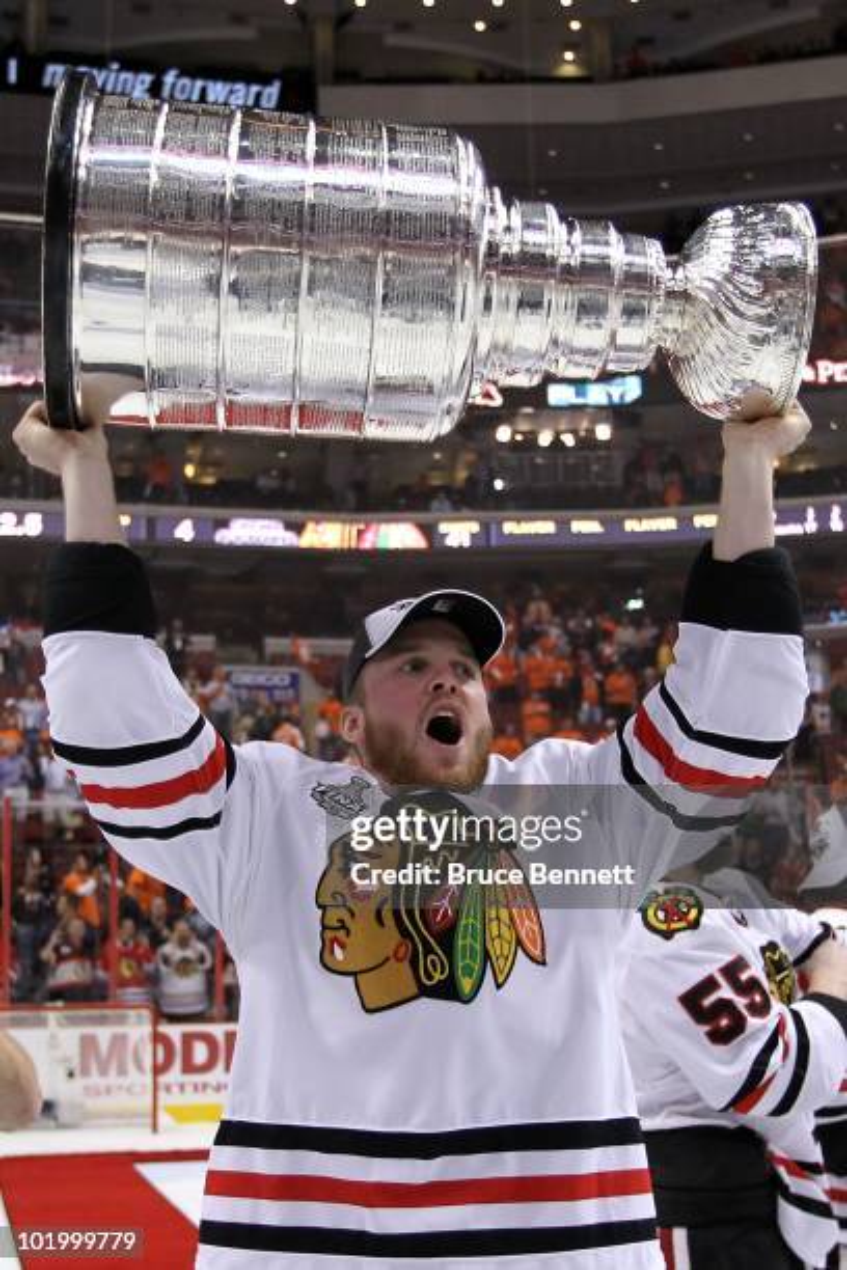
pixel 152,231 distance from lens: 2.7 m.
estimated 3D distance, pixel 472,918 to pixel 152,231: 0.9 m.
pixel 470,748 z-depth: 3.2 m.
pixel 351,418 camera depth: 2.9 m.
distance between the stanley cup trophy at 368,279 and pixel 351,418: 0.2 m.
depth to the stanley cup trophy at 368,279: 2.8 m.
